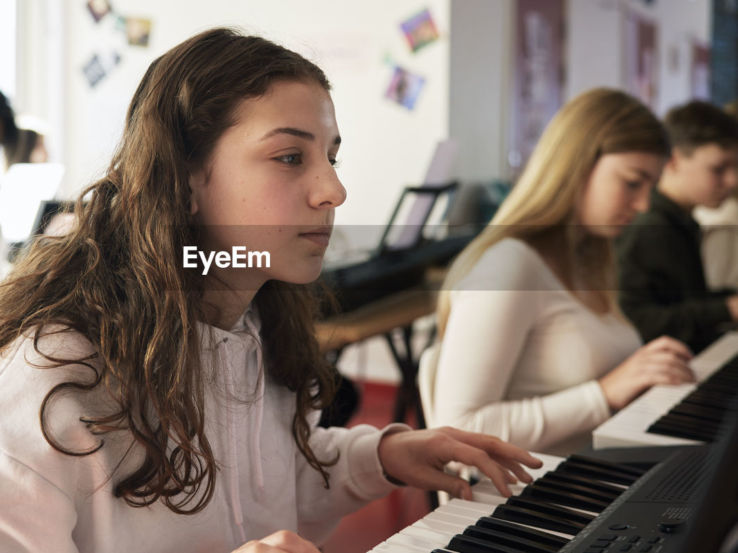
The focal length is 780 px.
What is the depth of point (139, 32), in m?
4.066
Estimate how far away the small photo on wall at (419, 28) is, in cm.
339.5
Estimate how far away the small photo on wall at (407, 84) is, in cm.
345.3
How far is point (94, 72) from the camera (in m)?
4.328
